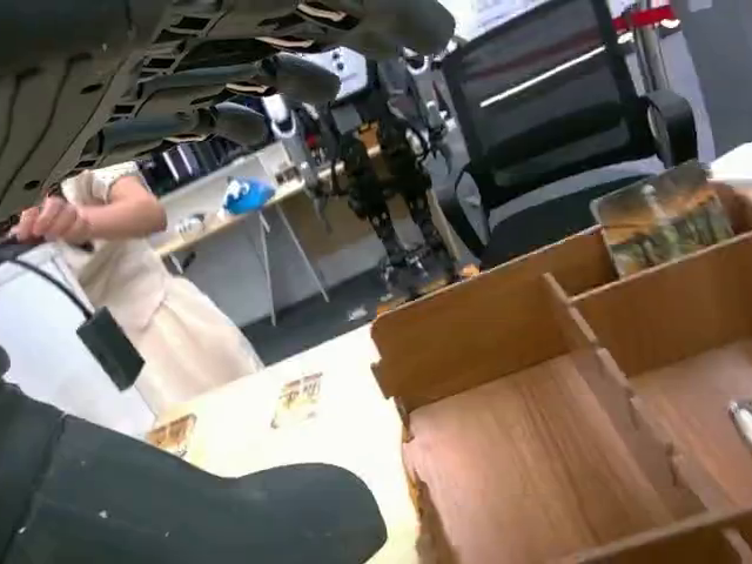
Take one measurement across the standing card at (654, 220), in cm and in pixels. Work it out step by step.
Physical size ≈ 5.6 cm
Opposite edges: (604, 240), (716, 196)
Apparent size = √((716 - 604)² + (240 - 196)²) = 120 px
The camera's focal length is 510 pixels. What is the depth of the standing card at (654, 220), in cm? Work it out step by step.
Depth = focal length · physical size / apparent size = 510 · 5.6 / 120 = 23.8 cm
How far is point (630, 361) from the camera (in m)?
0.253
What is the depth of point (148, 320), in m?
1.011
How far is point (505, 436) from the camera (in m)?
0.257
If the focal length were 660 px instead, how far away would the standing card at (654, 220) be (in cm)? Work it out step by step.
Depth = focal length · physical size / apparent size = 660 · 5.6 / 120 = 30.8 cm
